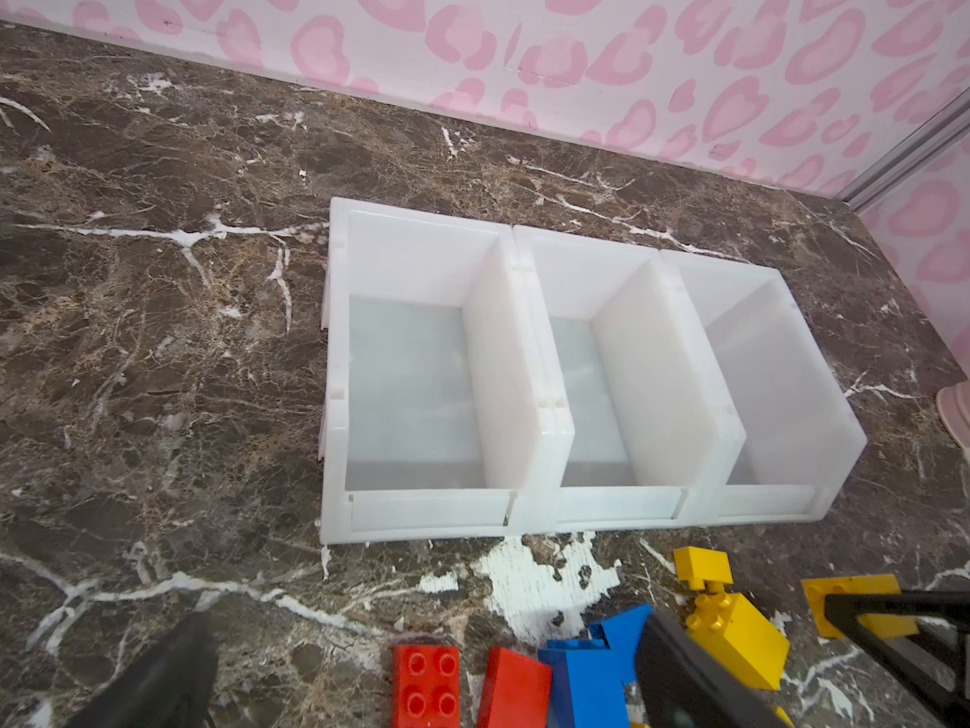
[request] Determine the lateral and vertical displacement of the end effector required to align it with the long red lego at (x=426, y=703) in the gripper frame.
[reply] right by 0.4 cm and down by 14.3 cm
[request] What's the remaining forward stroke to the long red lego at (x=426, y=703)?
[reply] ~6.9 cm
